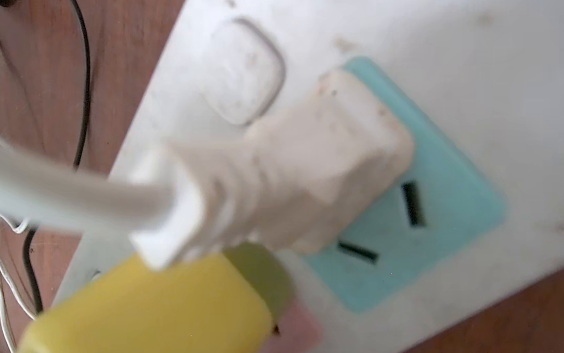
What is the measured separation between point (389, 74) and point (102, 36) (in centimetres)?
15.0

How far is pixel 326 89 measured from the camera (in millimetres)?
65

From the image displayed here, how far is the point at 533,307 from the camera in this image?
0.077m

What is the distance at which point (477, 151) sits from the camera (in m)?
0.066

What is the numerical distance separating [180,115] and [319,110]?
5.0cm

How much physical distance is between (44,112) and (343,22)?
8.69 inches

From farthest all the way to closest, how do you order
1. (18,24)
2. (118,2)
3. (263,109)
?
(18,24) → (118,2) → (263,109)

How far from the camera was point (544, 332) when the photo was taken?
76 mm

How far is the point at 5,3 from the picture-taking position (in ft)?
0.772

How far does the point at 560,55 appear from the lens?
59mm

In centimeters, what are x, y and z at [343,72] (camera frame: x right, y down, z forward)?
(1.1, -1.7, 6.6)

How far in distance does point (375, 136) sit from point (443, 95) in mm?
15

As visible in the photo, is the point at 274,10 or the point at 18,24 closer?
the point at 274,10

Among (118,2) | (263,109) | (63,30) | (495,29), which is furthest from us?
(63,30)

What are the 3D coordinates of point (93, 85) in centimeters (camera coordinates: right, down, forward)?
(-9.5, -4.2, 17.9)

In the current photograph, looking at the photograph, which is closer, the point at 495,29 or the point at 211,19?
the point at 495,29

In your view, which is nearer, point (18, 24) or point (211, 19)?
point (211, 19)

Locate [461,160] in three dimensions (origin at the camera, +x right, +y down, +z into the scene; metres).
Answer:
(0.033, -0.002, 0.067)

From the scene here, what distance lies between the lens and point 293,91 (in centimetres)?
7.9

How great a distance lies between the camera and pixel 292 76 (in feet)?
0.257

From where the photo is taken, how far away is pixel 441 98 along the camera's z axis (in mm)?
66
